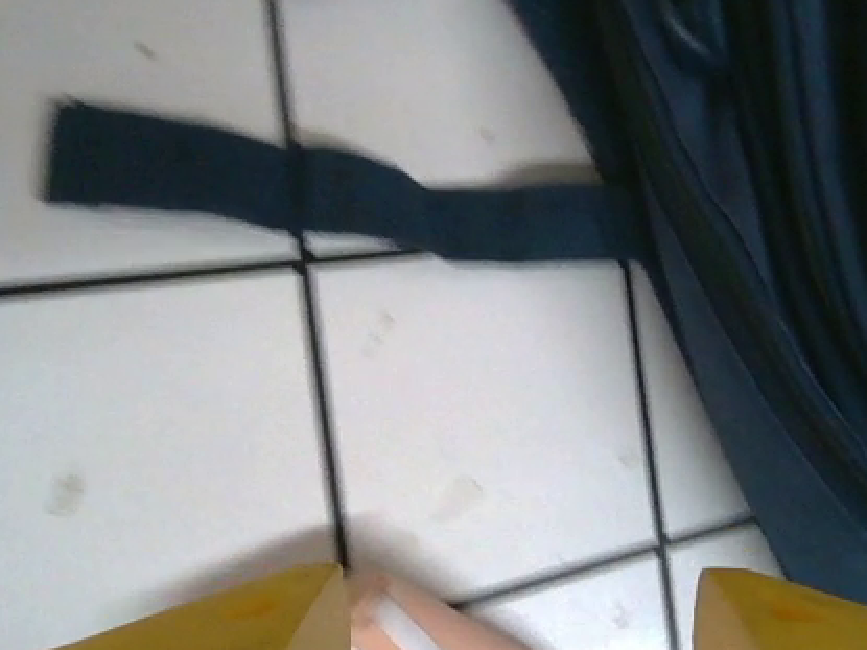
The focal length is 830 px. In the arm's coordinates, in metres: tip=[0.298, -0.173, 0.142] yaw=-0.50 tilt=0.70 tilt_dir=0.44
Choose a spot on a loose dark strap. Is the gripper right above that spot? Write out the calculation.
Loose dark strap: pixel (322, 189)
Spot straight below the gripper: (282, 477)
Offset right in the image ≈ 0.008 m
Offset up in the image ≈ 0.075 m
Image right, in the arm's axes = (cos(yaw), sin(yaw)) = (cos(-0.50), sin(-0.50)) = (0.878, -0.479)
Image up, in the arm's axes = (-sin(yaw), cos(yaw)) = (0.479, 0.878)
Move = offset right * image right + offset up * image up = 0.008 * (0.878, -0.479) + 0.075 * (0.479, 0.878) = (0.043, 0.062) m
Goal = tip + move = (0.298, -0.173) + (0.043, 0.062) = (0.341, -0.111) m
Distance to move = sqrt(0.043^2 + 0.062^2) = 0.075 m
Lined up (within 0.02 m)? 0.075 >= 0.02, so no
